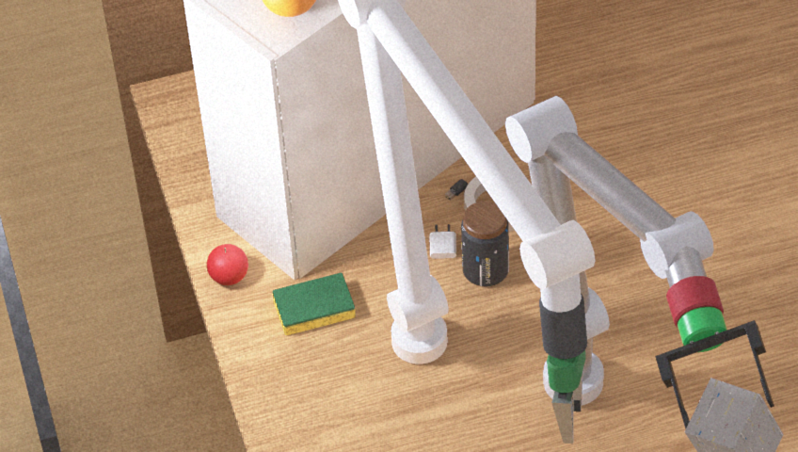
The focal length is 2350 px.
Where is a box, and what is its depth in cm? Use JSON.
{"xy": [732, 421], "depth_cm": 287.0}
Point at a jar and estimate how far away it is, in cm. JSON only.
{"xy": [485, 244], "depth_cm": 344.8}
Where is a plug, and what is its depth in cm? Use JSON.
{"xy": [456, 189], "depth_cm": 364.1}
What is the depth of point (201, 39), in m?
3.313
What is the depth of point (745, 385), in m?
3.395
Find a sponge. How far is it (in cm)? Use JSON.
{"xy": [313, 303], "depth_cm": 348.8}
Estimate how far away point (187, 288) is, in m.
4.385
